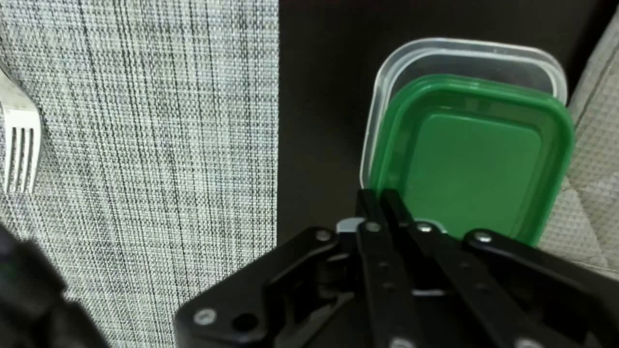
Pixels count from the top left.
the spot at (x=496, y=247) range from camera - 5 inches
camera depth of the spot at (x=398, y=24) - 7 inches
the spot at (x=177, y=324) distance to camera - 3 inches
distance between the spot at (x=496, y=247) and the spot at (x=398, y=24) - 5 inches
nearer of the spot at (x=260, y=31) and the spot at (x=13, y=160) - The spot at (x=260, y=31)
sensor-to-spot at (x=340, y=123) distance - 8 inches
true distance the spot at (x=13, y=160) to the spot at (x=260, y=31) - 7 inches
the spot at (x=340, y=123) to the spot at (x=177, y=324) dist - 6 inches
